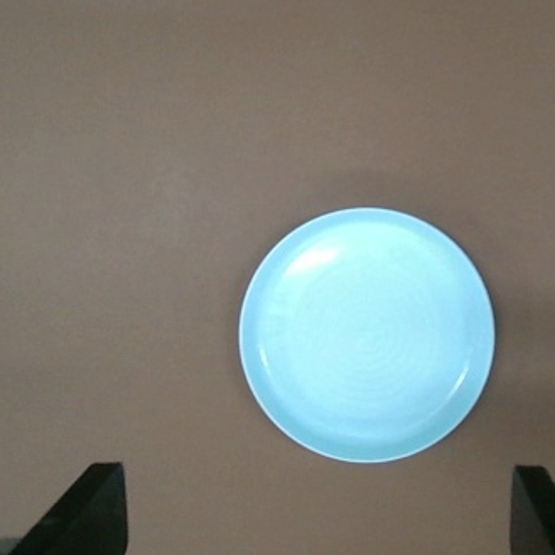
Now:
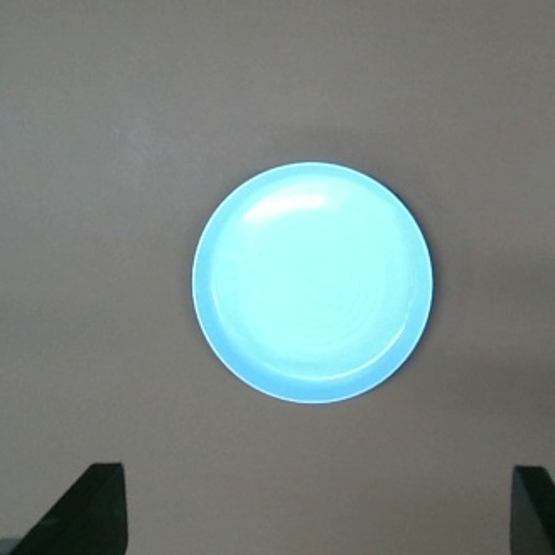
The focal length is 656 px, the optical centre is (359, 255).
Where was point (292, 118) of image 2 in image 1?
[335, 165]
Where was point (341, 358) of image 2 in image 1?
[399, 412]
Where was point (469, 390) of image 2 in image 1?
[536, 439]
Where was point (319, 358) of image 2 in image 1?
[376, 413]
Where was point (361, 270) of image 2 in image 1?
[416, 318]
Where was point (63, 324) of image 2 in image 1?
[101, 391]
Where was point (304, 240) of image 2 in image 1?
[354, 290]
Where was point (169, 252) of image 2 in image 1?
[212, 309]
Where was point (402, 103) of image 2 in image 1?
[448, 144]
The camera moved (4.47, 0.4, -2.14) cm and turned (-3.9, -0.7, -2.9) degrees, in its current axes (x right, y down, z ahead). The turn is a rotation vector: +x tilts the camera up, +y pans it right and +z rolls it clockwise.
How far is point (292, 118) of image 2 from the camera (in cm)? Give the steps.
In image 1: (335, 165)
Lens distortion: small
Corrected for the turn = (335, 165) rotated by (3.9, 0.7, 2.9) degrees = (349, 118)
Disparity in x = 349 − 292 = 57 px
Pixels from centre = 349 − 359 = -10 px
Depth = (focal length × move right − pixels from centre × move ahead) ÷ disparity = (656 × 4.47 − (-10) × (-2.14)) ÷ 57 = (2932.32 − 21.4) ÷ 57 = 2910.92 ÷ 57 = 51.1 cm
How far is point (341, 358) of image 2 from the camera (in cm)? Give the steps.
In image 1: (399, 412)
Lens distortion: small
Corrected for the turn = (399, 412) rotated by (3.9, 0.7, 2.9) degrees = (400, 368)
Disparity in x = 400 − 341 = 59 px
Pixels from centre = 400 − 359 = 41 px
Depth = (focal length × move right − pixels from centre × move ahead) ÷ disparity = (656 × 4.47 − 41 × (-2.14)) ÷ 59 = (2932.32 − (-87.74)) ÷ 59 = 3020.06 ÷ 59 = 51.2 cm
